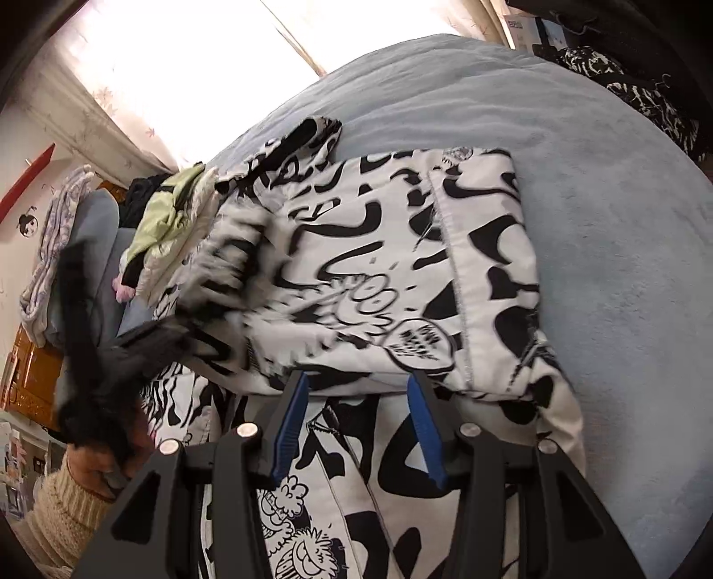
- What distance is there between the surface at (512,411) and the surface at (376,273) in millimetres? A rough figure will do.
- 143 mm
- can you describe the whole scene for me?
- a black and white patterned garment is laid out, partly folded, on a bed with a pale blue cover. a gripper with blue pads is in the foreground, and another dark gripper held by a hand in a cream knit sleeve is blurred on the left. behind the bed there are bright curtains, with a pile of clothes off to the left.
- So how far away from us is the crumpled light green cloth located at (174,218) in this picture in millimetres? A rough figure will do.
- 441 mm
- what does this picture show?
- two grippers working on a black and white patterned garment on a blue-covered bed, with a person's hand holding the one on the left.
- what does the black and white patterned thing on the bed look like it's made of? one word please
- fabric
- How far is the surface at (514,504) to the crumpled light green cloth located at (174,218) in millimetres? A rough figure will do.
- 631 mm
